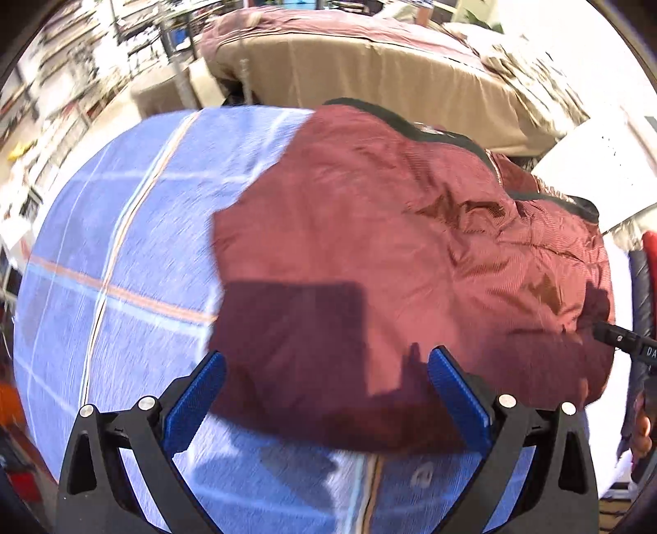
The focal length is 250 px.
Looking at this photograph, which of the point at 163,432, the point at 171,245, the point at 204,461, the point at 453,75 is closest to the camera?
the point at 163,432

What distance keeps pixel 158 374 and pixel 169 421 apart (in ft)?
0.576

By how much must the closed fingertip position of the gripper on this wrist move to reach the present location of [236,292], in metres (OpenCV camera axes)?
(-0.069, -0.022, 0.052)

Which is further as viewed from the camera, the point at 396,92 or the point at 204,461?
the point at 396,92

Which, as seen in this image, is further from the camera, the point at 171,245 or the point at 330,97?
the point at 330,97

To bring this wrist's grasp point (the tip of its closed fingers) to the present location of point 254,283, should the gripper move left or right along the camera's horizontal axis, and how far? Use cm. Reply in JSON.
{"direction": "left", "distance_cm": 5.4}

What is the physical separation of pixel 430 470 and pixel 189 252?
0.317 m

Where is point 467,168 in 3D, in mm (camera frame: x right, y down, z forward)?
(123, -94, 183)

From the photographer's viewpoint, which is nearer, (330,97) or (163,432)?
(163,432)

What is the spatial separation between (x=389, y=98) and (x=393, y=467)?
1120mm

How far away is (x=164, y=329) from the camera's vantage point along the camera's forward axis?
0.204 m

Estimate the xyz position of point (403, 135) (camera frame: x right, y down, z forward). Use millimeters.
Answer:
(70, -130, 203)

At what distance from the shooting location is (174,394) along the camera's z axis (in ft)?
0.239

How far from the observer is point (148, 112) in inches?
34.34

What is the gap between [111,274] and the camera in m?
0.220

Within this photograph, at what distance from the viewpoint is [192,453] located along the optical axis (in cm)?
16.4

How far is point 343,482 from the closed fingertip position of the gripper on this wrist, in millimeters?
148

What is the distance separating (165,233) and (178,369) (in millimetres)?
149

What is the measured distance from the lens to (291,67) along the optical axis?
69.9cm

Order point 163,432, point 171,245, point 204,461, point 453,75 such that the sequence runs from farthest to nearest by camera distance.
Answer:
point 453,75 → point 171,245 → point 204,461 → point 163,432

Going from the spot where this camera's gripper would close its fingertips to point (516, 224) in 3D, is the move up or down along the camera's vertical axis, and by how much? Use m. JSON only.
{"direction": "up", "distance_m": 0.080}

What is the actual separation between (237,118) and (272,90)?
0.732 meters

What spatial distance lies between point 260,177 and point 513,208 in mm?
228

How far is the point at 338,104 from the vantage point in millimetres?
215

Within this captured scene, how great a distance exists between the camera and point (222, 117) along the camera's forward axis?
0.304 meters

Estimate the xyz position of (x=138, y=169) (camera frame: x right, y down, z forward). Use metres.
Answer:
(-0.277, -0.155, 0.266)

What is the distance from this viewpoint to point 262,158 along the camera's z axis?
276 mm
